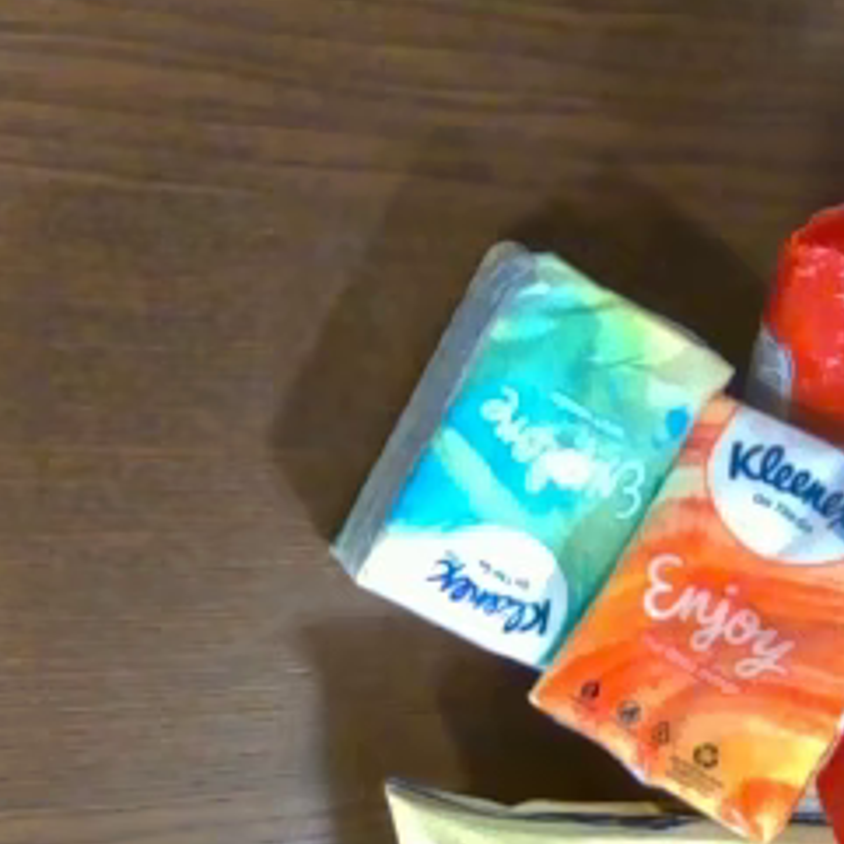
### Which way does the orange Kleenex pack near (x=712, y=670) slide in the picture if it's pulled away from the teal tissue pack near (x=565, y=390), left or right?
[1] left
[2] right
[2]

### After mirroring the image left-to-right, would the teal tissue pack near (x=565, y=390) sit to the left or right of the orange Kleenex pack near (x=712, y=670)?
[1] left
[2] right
[2]

